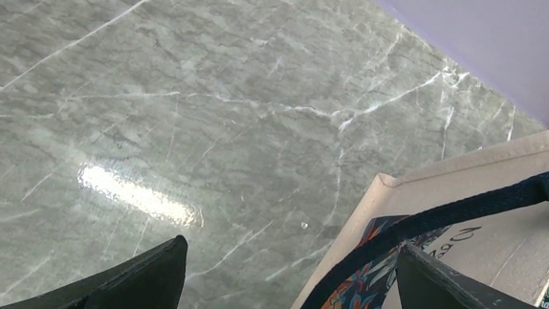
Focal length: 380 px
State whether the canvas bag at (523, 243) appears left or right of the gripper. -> Right.
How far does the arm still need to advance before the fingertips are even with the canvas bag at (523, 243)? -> 1.4cm.
